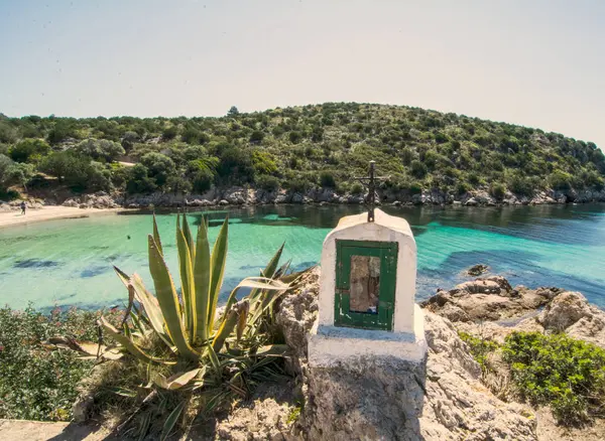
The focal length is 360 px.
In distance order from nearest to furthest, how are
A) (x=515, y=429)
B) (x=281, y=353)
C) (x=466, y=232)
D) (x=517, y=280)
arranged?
(x=515, y=429) < (x=281, y=353) < (x=517, y=280) < (x=466, y=232)

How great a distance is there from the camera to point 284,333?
424 centimetres

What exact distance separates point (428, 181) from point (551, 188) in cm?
2037

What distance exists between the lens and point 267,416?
11.9ft

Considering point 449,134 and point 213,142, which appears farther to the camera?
point 449,134

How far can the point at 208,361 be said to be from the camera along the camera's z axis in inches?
161

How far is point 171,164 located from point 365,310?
139ft

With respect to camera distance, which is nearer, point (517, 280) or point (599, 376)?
point (599, 376)

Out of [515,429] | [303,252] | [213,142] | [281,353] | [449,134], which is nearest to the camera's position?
[515,429]

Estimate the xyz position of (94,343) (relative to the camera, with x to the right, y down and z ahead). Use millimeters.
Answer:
(-2775, 1646, 4766)

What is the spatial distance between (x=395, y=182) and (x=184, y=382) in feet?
146

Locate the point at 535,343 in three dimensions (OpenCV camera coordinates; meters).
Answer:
(3.58, 1.89, 5.48)

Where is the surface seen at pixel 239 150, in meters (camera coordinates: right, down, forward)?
(-8.14, -9.05, 46.16)

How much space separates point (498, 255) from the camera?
20.4 meters

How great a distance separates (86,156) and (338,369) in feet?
149

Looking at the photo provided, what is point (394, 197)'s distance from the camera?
1804 inches

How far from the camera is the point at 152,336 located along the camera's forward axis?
179 inches

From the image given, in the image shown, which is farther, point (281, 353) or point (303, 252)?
point (303, 252)

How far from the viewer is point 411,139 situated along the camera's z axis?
5919cm

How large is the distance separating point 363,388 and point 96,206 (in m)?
39.5

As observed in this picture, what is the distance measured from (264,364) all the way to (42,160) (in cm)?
4190

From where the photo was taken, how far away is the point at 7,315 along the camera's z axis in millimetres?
6406

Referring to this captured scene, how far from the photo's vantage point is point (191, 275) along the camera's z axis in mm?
4320
